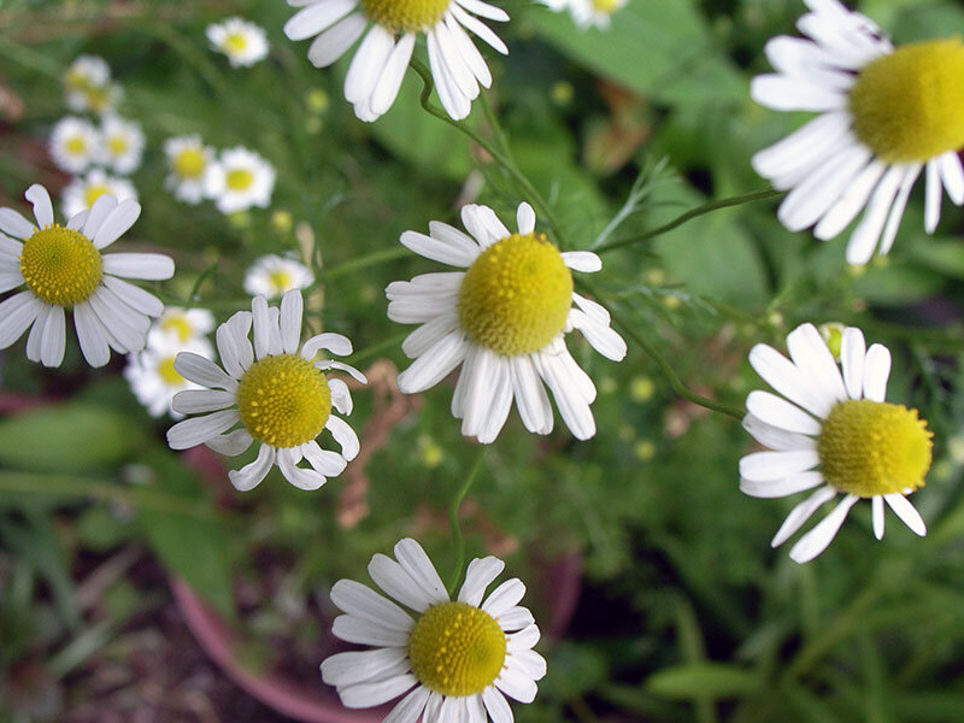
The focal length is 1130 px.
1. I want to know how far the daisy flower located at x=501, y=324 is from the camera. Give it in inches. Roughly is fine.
3
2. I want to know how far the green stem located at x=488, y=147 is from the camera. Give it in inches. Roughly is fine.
4
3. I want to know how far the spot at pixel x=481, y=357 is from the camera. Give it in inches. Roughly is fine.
3
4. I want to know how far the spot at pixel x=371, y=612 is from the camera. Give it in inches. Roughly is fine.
3
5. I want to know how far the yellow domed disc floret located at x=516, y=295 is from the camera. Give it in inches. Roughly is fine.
3
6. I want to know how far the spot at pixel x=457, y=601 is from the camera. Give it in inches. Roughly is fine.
3
